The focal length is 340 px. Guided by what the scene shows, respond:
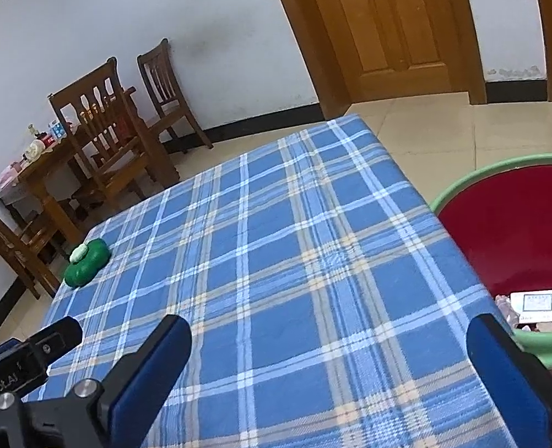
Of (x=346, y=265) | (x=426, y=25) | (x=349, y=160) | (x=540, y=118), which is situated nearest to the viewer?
(x=346, y=265)

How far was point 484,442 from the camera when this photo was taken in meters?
0.122

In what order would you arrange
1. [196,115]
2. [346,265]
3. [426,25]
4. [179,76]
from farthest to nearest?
[196,115], [179,76], [426,25], [346,265]

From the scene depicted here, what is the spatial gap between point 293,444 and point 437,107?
73.30 inches

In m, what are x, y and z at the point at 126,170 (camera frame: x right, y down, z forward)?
(-0.762, -0.261, 1.578)

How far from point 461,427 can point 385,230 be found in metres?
0.179

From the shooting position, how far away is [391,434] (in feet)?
0.499

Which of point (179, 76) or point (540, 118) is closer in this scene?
point (540, 118)

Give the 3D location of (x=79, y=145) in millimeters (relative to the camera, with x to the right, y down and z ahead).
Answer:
(-917, -349, 1336)

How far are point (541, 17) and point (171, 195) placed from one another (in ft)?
5.727

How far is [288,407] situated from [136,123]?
67.75 inches

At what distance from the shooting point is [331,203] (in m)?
0.347

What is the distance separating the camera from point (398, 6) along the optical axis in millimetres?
1519

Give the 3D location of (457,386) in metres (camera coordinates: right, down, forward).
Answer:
(0.099, 0.093, 0.155)

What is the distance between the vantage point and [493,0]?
1087 millimetres

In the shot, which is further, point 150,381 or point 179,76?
point 179,76

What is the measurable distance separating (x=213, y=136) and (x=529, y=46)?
7.325 feet

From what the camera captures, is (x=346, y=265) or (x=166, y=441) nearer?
(x=166, y=441)

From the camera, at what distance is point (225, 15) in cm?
182.2

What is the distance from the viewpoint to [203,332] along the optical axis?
28.3 centimetres

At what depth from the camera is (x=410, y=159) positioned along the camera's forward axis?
1.352m

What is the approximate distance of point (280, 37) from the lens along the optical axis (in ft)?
5.896

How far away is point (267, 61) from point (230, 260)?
1911 mm
